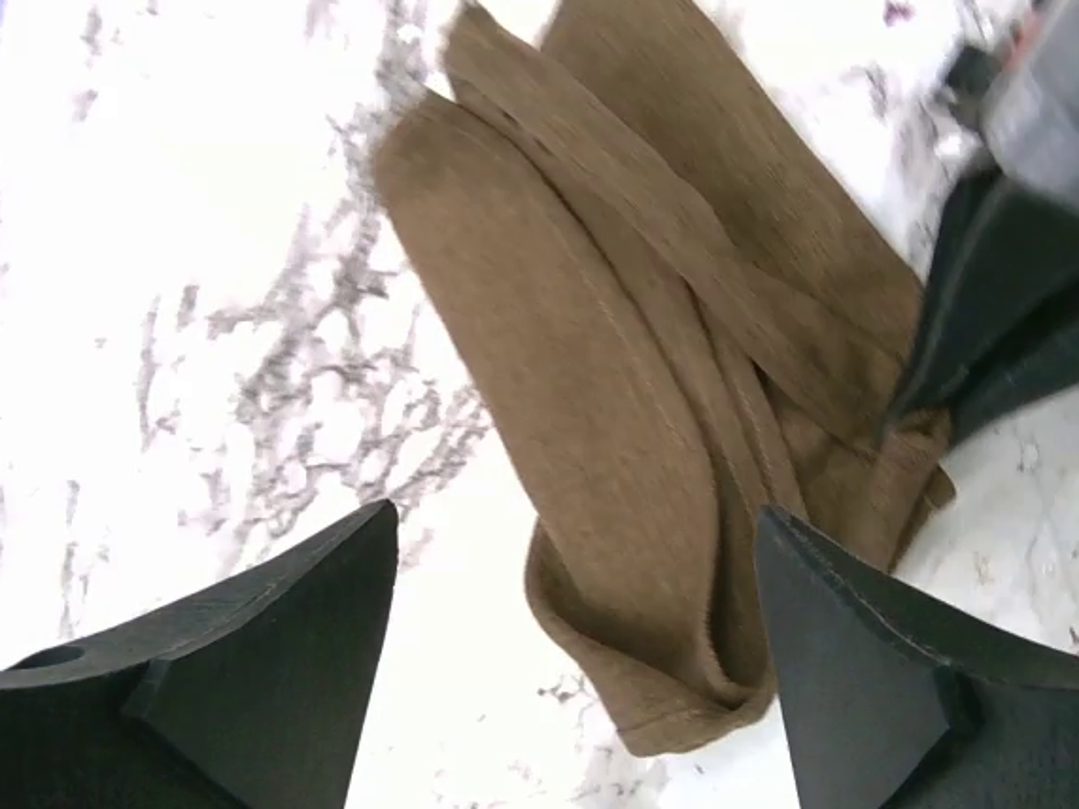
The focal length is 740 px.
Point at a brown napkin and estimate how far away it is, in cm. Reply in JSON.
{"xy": [673, 307], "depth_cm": 24.0}
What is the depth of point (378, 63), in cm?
32.0
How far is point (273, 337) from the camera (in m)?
0.354
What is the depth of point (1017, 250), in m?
0.134
